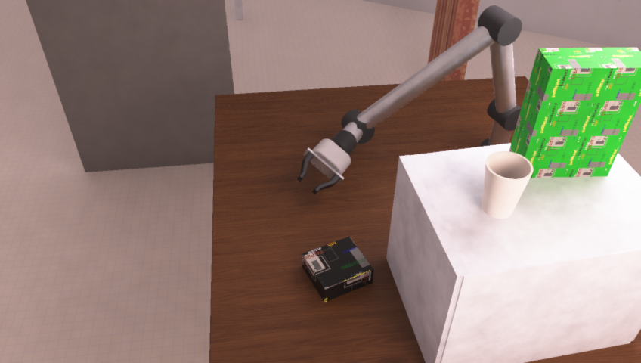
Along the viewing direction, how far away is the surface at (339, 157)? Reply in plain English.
124.8 centimeters from the camera.

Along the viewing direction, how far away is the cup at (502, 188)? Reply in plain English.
82.1 centimeters from the camera.

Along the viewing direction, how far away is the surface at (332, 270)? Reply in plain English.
107.6 centimeters from the camera.

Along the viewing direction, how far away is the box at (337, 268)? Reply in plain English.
107.9 centimeters from the camera.

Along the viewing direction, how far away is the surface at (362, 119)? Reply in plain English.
134.4 centimeters from the camera.

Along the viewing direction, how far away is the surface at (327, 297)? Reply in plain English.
106.4 centimeters from the camera.

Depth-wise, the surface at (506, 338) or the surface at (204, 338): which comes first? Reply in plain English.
The surface at (506, 338), I think.

